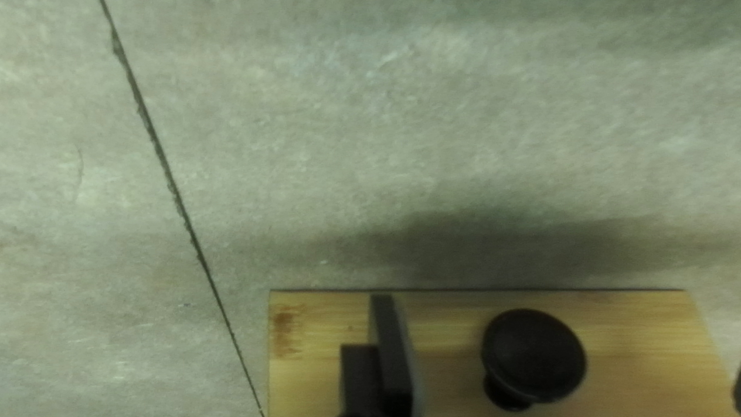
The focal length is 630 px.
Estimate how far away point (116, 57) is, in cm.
13.6
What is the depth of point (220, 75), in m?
0.142
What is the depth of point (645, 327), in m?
0.218
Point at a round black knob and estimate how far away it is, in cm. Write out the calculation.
Location: (532, 352)
Edges: (483, 363), (584, 355)
Span in the image = sqrt((584 - 483)^2 + (363 - 355)^2) = 101 px
Physical span: about 3.0 cm
Depth = focal length * physical span / span in the image = 630 * 3.0 / 101 = 18.7 cm
